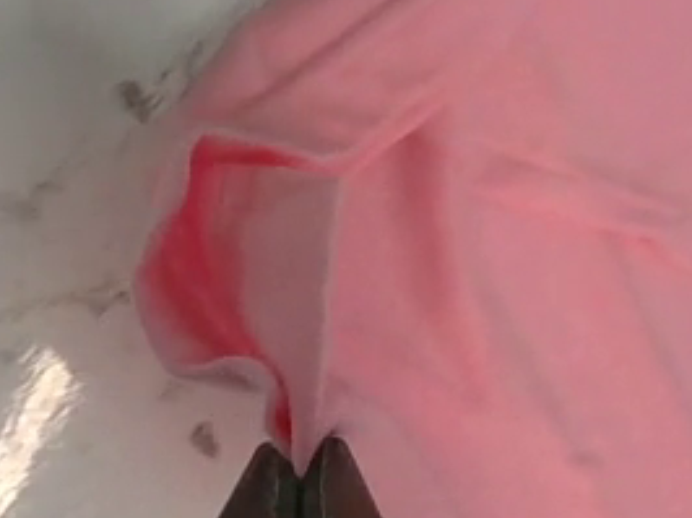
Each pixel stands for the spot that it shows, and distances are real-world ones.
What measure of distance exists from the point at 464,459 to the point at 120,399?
0.349ft

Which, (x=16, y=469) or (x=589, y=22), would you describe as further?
(x=589, y=22)

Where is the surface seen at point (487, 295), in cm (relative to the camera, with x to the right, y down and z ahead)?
(3.9, 1.0, 28.6)

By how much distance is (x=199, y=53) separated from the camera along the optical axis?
239 millimetres

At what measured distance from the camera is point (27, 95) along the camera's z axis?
221 mm

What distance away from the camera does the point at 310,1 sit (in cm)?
24.3

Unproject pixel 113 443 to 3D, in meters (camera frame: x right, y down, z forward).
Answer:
(-0.056, 0.045, 0.242)

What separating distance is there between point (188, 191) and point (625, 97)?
139 mm

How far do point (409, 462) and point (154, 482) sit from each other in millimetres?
75

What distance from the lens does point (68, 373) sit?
0.234 metres

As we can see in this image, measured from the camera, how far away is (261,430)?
0.259m

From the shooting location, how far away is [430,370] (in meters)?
0.281

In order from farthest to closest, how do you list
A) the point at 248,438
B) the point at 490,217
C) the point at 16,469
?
the point at 490,217 > the point at 248,438 > the point at 16,469

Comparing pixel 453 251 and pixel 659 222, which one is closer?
pixel 453 251

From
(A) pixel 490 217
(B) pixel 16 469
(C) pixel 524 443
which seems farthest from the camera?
(C) pixel 524 443

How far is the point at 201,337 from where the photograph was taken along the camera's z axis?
9.17 inches

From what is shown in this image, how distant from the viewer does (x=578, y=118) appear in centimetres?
29.3

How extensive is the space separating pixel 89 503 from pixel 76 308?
0.158ft

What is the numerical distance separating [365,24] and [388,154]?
0.109 feet

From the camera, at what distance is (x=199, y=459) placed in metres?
0.254

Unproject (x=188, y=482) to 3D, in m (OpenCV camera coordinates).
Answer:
(-0.040, 0.056, 0.253)

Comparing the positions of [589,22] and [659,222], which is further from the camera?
[659,222]

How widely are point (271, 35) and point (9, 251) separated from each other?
7.7cm
